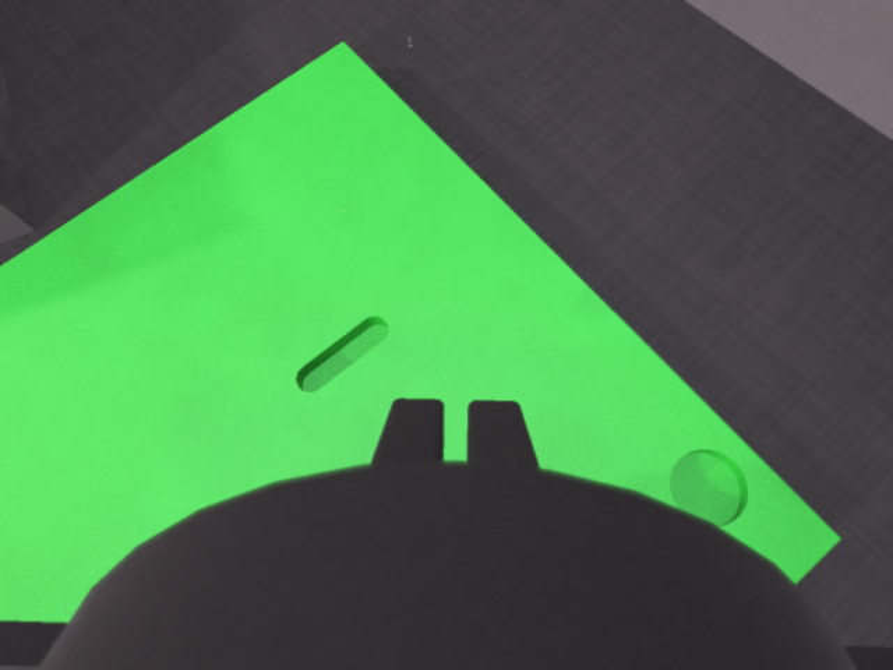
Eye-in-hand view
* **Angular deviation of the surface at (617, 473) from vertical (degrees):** 90
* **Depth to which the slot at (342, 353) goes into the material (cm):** 0.6
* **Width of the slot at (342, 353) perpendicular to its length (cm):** 0.7
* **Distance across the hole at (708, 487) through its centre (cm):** 1.6
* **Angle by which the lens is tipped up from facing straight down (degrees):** 20
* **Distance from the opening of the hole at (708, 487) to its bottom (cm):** 0.4
